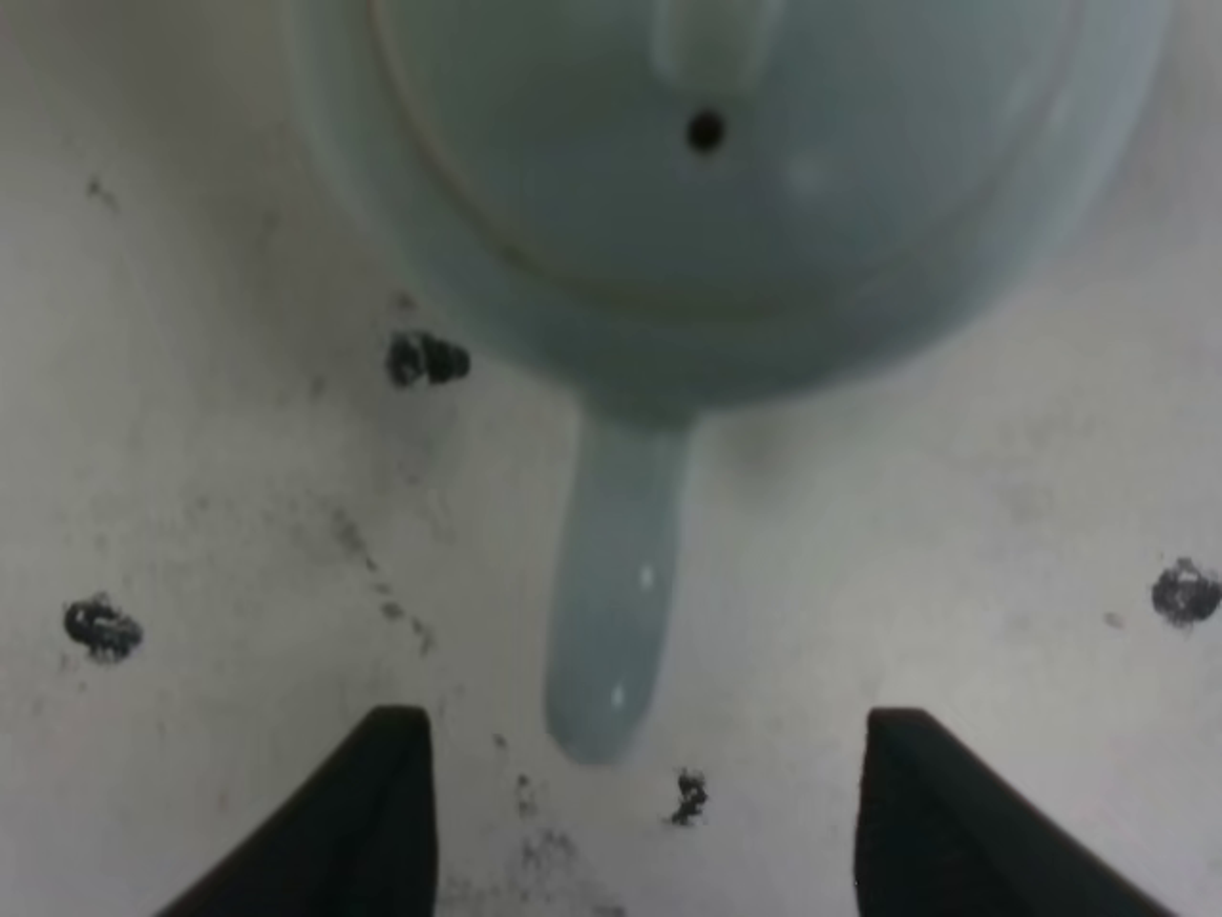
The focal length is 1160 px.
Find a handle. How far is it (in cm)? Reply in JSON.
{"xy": [621, 530], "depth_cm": 16.8}
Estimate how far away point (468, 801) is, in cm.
18.1
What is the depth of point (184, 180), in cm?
15.7
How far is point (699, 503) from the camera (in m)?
0.166
